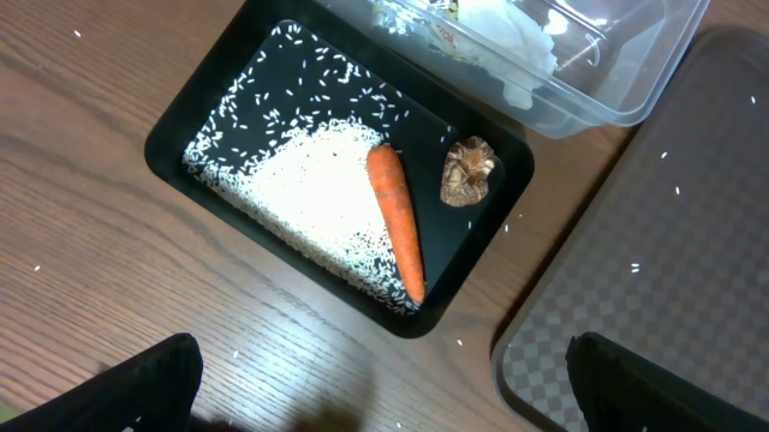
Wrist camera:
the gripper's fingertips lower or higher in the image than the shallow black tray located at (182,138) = lower
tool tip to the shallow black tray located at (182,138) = 32 cm
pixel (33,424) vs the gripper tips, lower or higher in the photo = lower
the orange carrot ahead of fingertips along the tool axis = 22 cm
